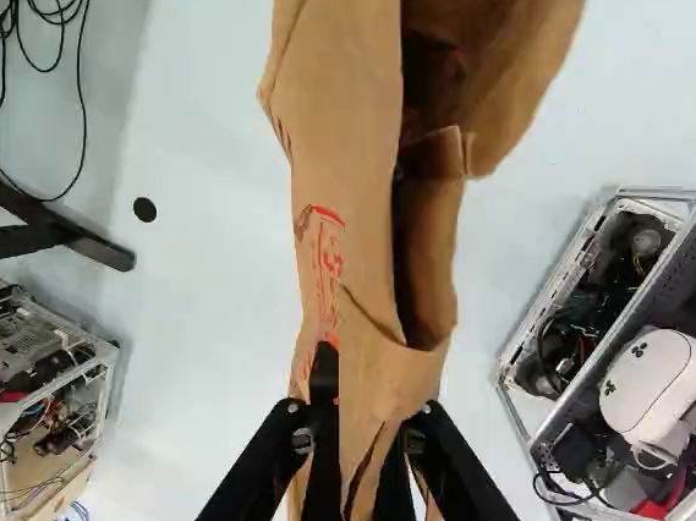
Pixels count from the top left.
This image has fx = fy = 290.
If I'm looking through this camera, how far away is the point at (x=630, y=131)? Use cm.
64.1 cm
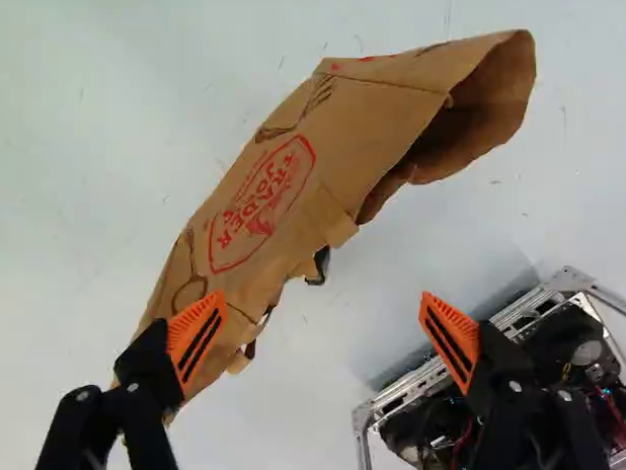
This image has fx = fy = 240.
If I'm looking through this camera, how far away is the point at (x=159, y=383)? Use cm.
11.0 cm
